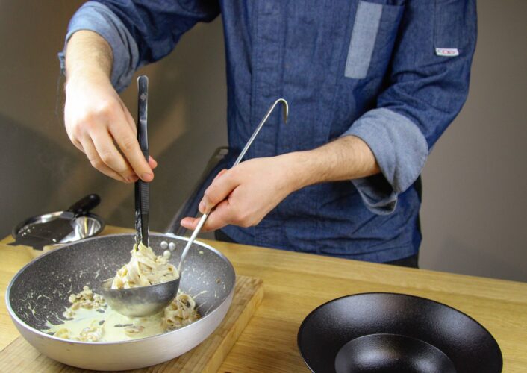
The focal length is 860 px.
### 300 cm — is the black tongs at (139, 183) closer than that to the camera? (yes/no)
Yes.

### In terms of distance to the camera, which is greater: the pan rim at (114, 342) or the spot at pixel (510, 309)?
The spot at pixel (510, 309) is further away.

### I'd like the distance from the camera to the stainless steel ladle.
The stainless steel ladle sits about 106.9 cm away.

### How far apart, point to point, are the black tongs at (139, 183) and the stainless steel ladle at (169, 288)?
That's roughly 14.7 cm.

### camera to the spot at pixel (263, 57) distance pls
I'd estimate 145.6 cm.

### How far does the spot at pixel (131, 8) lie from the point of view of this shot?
The depth is 145.0 cm.

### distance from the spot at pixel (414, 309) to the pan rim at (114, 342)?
Looks like 37.6 cm.

